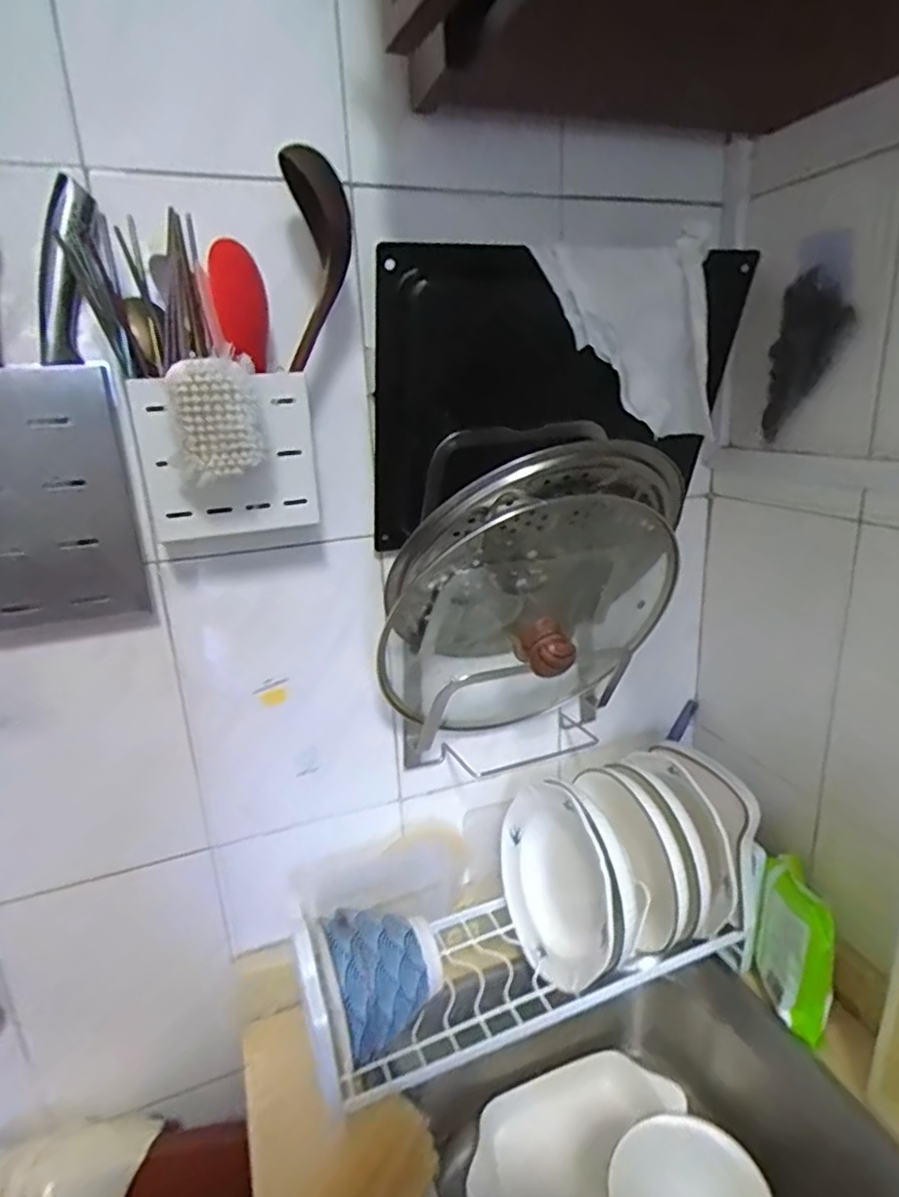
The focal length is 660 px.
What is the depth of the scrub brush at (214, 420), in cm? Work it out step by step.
Edge pixels: (206, 356), (228, 479)
Real size across the view ≈ 8.8 cm
Size in the image = √((228 − 206)² + (479 − 356)²) = 125 px
Depth = focal length × real size ÷ size in the image = 660 × 8.8 ÷ 125 = 46.5 cm
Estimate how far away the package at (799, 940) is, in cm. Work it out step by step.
Edge pixels: (799, 861), (790, 1031)
Real size across the view ≈ 16.5 cm
Size in the image = √((799 − 790)² + (1031 − 861)²) = 170 px
Depth = focal length × real size ÷ size in the image = 660 × 16.5 ÷ 170 = 64.1 cm
